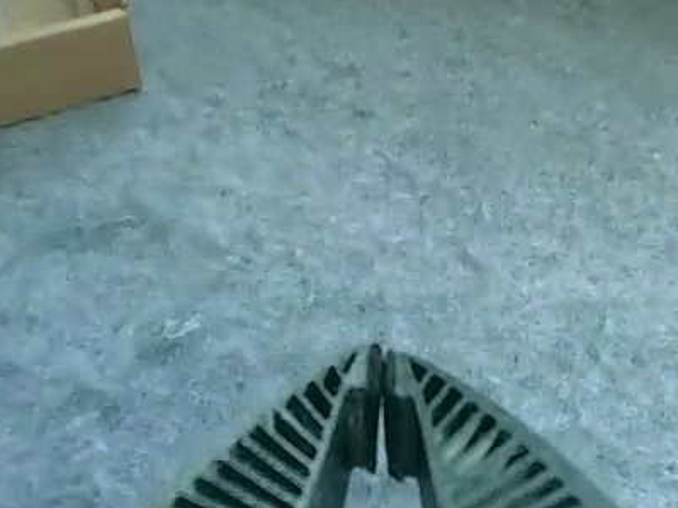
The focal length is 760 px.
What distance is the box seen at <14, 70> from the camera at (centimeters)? 30.6 cm
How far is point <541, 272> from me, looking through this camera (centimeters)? 28.9 cm
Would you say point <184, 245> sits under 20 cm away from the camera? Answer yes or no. no
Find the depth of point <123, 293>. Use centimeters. 28.2 cm
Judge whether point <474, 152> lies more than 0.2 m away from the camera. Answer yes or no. yes
